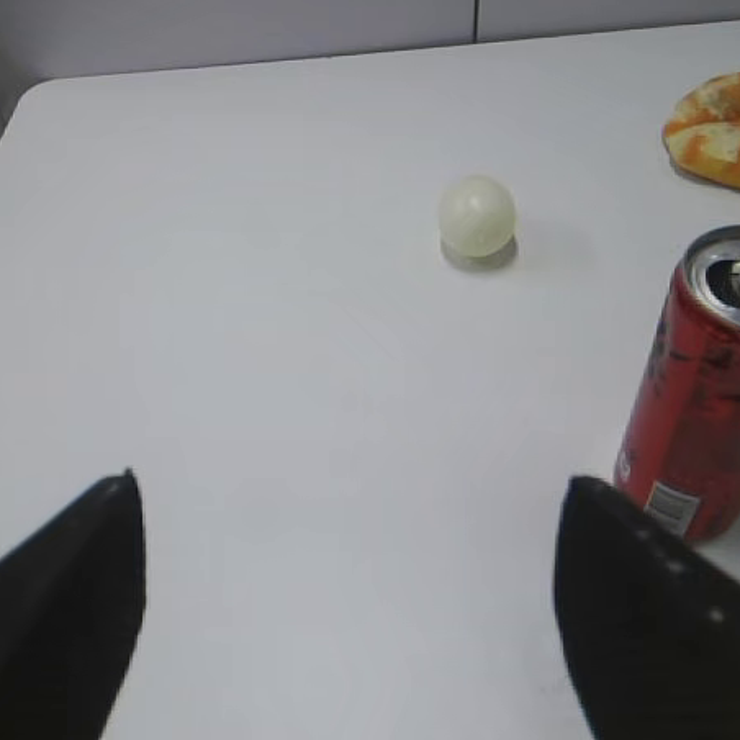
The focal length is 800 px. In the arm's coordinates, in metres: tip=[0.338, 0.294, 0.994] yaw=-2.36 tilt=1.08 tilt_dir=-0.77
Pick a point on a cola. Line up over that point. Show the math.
Cola: pixel (726, 385)
Going straight down, the gripper lands: below the image
Offset right in the image ≈ 0.133 m
Offset up in the image ≈ 0.120 m
Image right, in the arm's axes = (cos(yaw), sin(yaw)) = (cos(-2.36), sin(-2.36)) = (-0.710, -0.704)
Image up, in the arm's axes = (-sin(yaw), cos(yaw)) = (0.704, -0.710)
Move = offset right × image right + offset up × image up = 0.133 × (-0.710, -0.704) + 0.120 × (0.704, -0.710) = (-0.010, -0.179) m
Target = tip + move = (0.338, 0.294) + (-0.010, -0.179) = (0.328, 0.115) m
Length of the move = √((-0.010)² + (-0.179)²) = 0.179 m
Lined up to begin with (within 0.02 m)? 0.179 ≥ 0.02, so no
